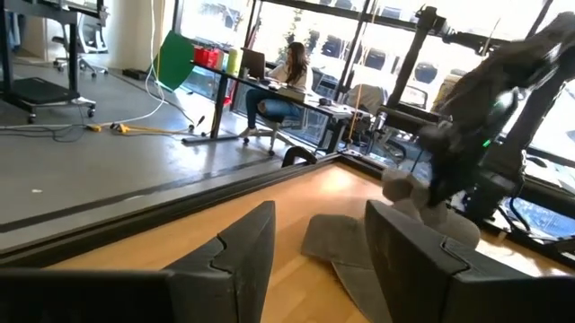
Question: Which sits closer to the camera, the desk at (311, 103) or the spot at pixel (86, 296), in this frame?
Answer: The spot at pixel (86, 296), by the look of it.

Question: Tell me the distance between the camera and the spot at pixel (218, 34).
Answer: I'd say 4.6 m.

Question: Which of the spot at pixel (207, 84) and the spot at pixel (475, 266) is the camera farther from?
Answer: Looks like the spot at pixel (207, 84).

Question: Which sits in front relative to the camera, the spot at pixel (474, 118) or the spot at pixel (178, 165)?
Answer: The spot at pixel (474, 118) is nearer.

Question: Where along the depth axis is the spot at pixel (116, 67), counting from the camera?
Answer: It's about 5.1 m away.

